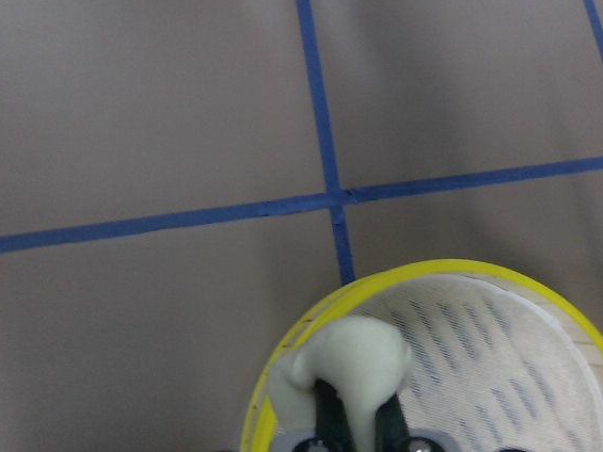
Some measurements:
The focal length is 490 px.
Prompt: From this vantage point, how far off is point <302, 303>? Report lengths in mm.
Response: 308

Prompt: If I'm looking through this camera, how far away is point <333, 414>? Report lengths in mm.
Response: 134

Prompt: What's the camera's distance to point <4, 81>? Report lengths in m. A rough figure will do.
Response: 0.30

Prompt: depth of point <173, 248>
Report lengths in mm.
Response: 300

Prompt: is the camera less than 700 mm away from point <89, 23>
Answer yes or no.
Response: Yes.

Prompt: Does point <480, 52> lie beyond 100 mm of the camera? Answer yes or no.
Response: Yes.

